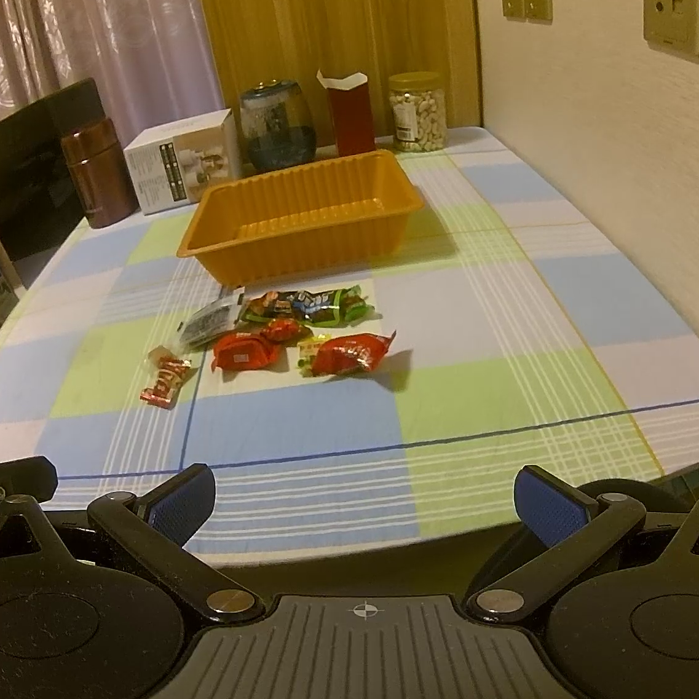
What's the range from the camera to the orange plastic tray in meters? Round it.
0.63

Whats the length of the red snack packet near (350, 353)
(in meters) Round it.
0.06

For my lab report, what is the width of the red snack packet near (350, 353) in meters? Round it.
0.03

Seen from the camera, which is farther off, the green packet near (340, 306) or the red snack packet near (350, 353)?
green packet

